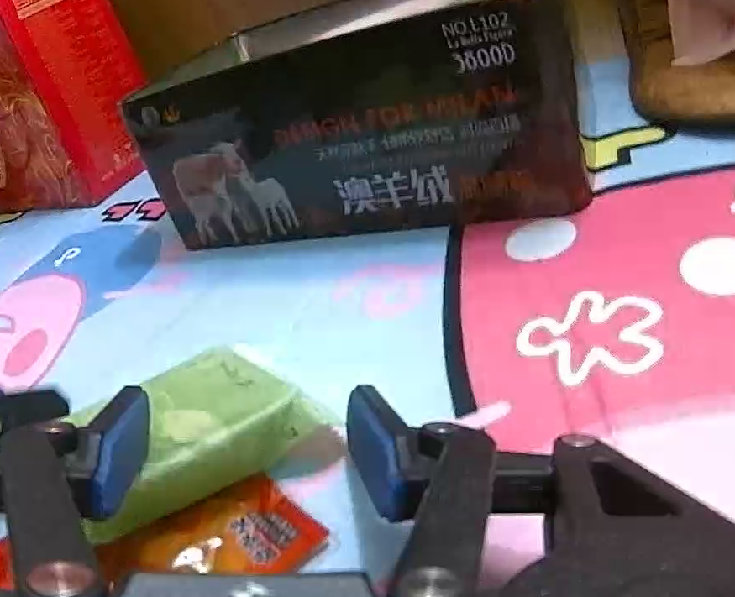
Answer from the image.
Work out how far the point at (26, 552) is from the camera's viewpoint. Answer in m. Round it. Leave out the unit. 0.06
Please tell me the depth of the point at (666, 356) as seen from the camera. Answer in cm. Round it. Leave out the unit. 16
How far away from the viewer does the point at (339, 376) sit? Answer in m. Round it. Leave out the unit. 0.20
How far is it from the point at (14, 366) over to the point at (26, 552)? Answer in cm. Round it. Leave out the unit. 25
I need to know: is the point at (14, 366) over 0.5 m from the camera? Nope.
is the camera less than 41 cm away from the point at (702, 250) Yep.
